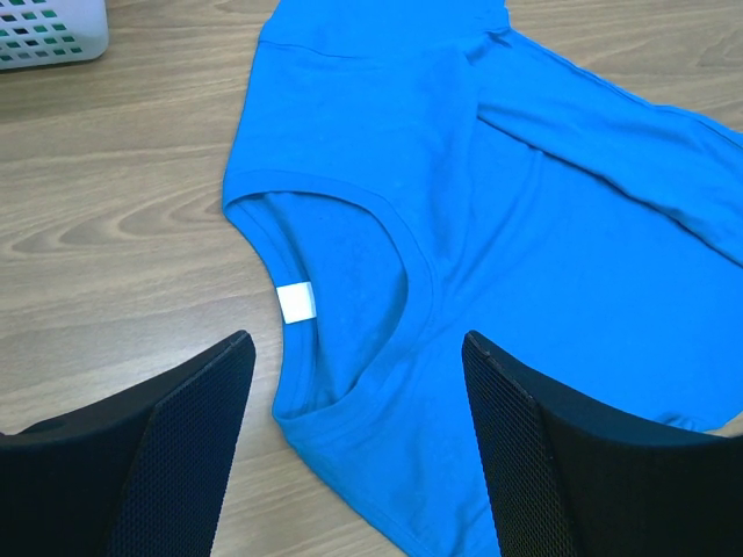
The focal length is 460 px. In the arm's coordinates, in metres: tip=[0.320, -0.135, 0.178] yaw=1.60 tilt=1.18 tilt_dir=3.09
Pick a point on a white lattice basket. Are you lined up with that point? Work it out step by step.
White lattice basket: pixel (42, 31)
Spot straight below the gripper: (320, 381)
Gap right in the picture: about -0.181 m
Gap up in the picture: about 0.203 m
Picture right, in the arm's axes = (cos(yaw), sin(yaw)) = (cos(1.60), sin(1.60)) = (-0.029, 1.000)
Picture up, in the arm's axes = (-sin(yaw), cos(yaw)) = (-1.000, -0.029)
Move = gap right * picture right + gap up * picture up = -0.181 * (-0.029, 1.000) + 0.203 * (-1.000, -0.029) = (-0.198, -0.187) m
New position = tip + move = (0.320, -0.135) + (-0.198, -0.187) = (0.122, -0.322) m
Distance to move = sqrt((-0.198)^2 + (-0.187)^2) = 0.272 m
Lined up (within 0.02 m)? 0.272 >= 0.02, so no
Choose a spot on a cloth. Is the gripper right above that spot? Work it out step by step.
Cloth: pixel (455, 182)
Spot straight below the gripper: (320, 381)
Gap right in the picture: about 0.098 m
Gap up in the picture: about 0.151 m
Picture right, in the arm's axes = (cos(yaw), sin(yaw)) = (cos(1.60), sin(1.60)) = (-0.029, 1.000)
Picture up, in the arm's axes = (-sin(yaw), cos(yaw)) = (-1.000, -0.029)
Move = gap right * picture right + gap up * picture up = 0.098 * (-0.029, 1.000) + 0.151 * (-1.000, -0.029) = (-0.154, 0.094) m
New position = tip + move = (0.320, -0.135) + (-0.154, 0.094) = (0.166, -0.041) m
Distance to move = sqrt((-0.154)^2 + 0.094^2) = 0.180 m
Lined up (within 0.02 m)? 0.180 >= 0.02, so no
